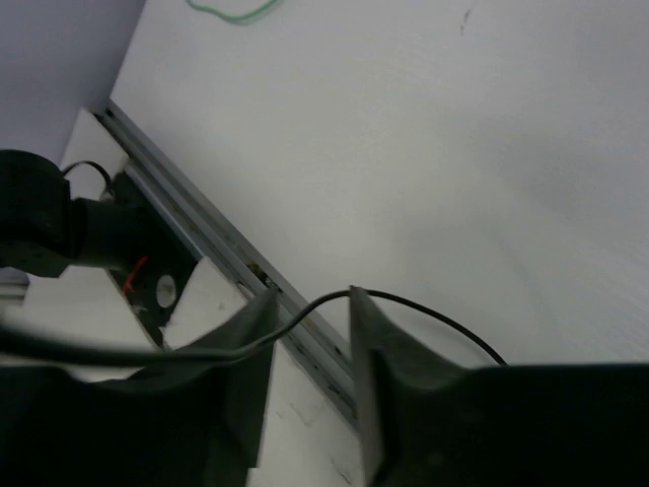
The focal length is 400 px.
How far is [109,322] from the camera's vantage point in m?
0.440

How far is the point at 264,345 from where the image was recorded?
103 mm

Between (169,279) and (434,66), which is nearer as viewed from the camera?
(434,66)

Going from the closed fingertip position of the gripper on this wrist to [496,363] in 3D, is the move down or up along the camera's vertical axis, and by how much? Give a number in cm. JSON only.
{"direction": "down", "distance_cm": 3.6}

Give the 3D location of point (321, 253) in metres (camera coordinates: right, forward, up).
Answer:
(-0.003, 0.254, -0.004)

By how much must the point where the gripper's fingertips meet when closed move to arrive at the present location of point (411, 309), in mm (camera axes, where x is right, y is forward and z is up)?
(50, 61, -14)

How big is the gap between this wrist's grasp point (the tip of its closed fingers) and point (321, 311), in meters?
0.102

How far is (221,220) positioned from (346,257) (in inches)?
5.30

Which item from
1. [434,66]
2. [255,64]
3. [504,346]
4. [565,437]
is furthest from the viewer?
[255,64]

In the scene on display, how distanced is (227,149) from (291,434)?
225mm

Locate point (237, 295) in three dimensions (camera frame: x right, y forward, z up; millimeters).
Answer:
(-67, 301, -37)

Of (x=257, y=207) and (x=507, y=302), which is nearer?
(x=507, y=302)

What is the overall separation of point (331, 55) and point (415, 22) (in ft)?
0.207

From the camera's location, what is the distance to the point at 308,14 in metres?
0.292

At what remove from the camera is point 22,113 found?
0.520 m

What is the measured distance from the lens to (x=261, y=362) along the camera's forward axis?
9.9 cm

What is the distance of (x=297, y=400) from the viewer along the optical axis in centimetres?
24.9

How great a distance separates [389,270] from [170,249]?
0.223 m

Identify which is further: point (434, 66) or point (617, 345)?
point (434, 66)

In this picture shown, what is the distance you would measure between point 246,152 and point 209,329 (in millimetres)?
142

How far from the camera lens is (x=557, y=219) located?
0.172 metres

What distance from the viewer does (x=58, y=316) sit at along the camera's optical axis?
0.537m

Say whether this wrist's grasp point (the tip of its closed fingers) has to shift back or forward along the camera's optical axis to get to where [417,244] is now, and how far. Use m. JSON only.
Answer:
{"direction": "forward", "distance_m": 0.064}

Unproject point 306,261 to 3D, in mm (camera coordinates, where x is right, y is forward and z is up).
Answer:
(-13, 262, -10)

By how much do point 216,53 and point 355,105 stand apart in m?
0.186

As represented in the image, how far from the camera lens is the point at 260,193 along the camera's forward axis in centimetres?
30.1

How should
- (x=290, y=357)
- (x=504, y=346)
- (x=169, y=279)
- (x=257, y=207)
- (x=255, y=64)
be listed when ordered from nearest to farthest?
(x=504, y=346) → (x=290, y=357) → (x=257, y=207) → (x=255, y=64) → (x=169, y=279)
